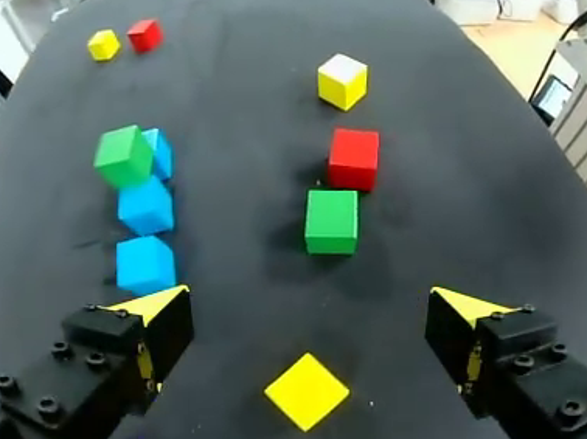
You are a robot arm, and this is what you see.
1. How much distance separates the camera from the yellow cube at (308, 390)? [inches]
Around 5.8 inches.
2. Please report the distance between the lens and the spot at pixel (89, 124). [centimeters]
It's about 29.7 centimeters away.
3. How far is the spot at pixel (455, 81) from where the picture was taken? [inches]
Approximately 10.3 inches.
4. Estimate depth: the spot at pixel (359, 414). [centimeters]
Close to 16.3 centimeters.
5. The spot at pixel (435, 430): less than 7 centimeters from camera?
no
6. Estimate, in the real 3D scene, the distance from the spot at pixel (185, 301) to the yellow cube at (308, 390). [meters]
Close to 0.082 meters.
